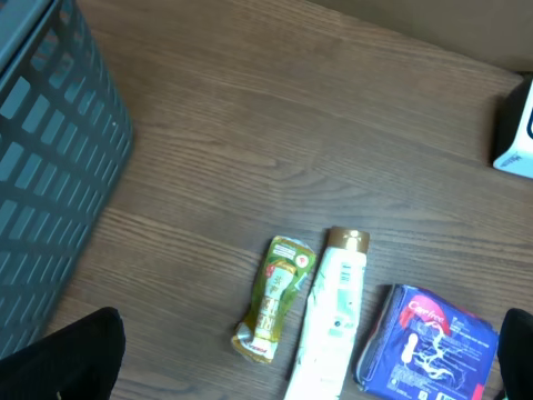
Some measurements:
my fingertips and the grey basket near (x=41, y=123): how far apart? Reply in plain English.
The grey basket is located 25.9 cm from the end effector's fingertips.

